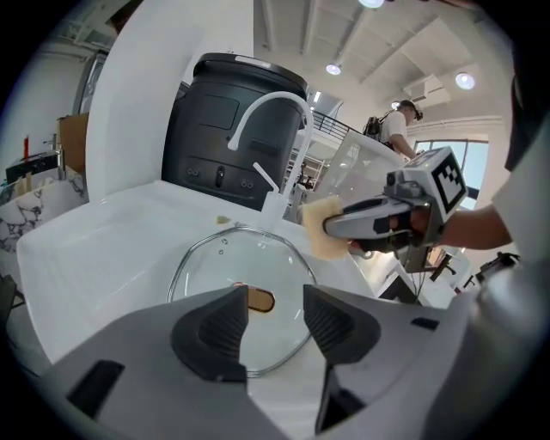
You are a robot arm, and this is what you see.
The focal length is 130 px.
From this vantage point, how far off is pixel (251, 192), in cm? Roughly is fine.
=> 55 cm
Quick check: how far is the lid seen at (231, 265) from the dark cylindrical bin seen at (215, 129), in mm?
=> 502 mm
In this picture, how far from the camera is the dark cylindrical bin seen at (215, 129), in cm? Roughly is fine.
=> 42 cm
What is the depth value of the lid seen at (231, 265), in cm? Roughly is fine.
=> 32 cm
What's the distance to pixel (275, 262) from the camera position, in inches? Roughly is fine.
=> 13 in
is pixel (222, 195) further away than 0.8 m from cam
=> no
